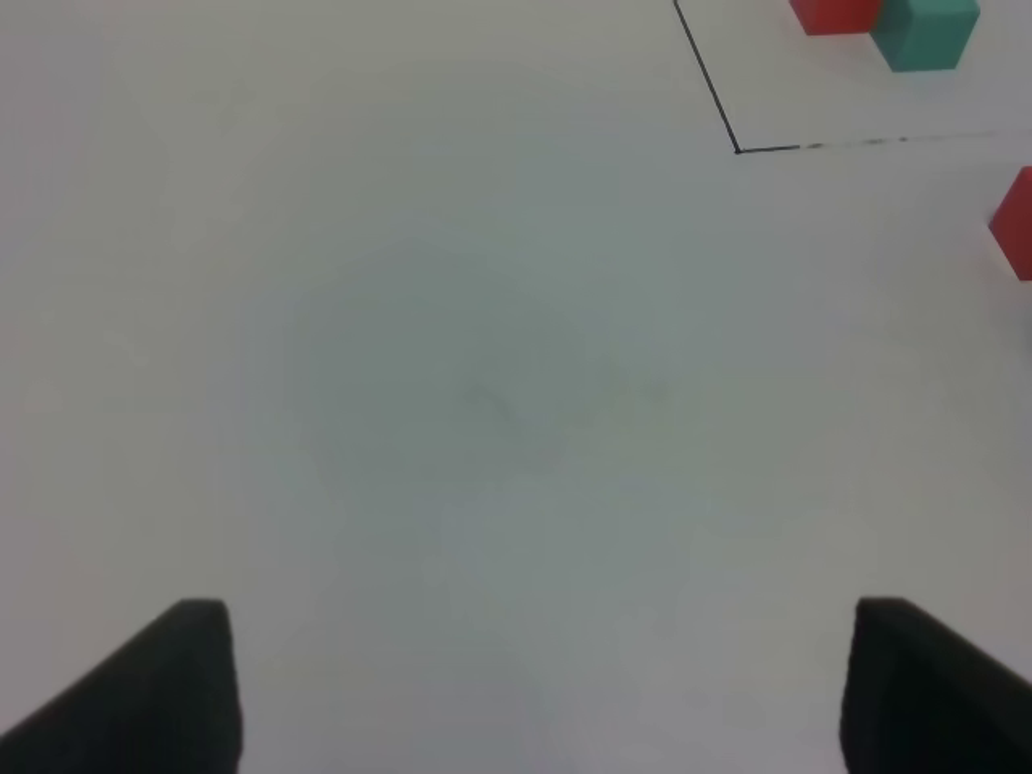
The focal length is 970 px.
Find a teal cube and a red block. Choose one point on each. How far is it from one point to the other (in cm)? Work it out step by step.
Teal cube: pixel (919, 33), depth ≈ 54.5 cm
Red block: pixel (1008, 221), depth ≈ 47.4 cm
Offset across the image ≈ 11.7 cm
Depth offset = 54.5 - 47.4 = 7.1 cm
Straight-line distance = √(offset across the image² + depth offset²) = √(11.7² + 7.1²) = 13.7 cm
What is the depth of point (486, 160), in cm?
51.2
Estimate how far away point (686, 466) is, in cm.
40.0
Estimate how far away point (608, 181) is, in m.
0.506
